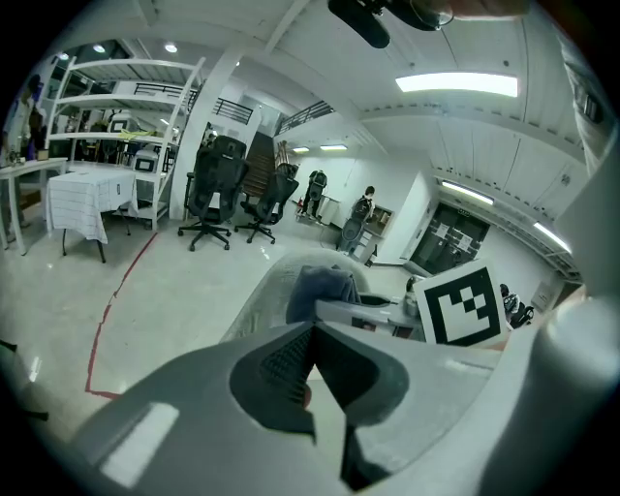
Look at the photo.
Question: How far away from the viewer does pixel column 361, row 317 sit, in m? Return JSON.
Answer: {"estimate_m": 0.13}

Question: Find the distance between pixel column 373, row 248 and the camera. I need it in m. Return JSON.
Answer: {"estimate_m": 3.04}

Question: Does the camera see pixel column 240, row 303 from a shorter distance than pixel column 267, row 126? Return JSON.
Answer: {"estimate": true}

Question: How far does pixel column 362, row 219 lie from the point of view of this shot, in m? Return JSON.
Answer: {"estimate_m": 2.84}

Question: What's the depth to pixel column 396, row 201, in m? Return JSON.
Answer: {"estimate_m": 2.82}

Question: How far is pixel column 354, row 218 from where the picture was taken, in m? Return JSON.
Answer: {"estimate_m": 2.93}

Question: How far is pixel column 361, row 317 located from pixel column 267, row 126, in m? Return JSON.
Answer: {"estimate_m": 10.00}

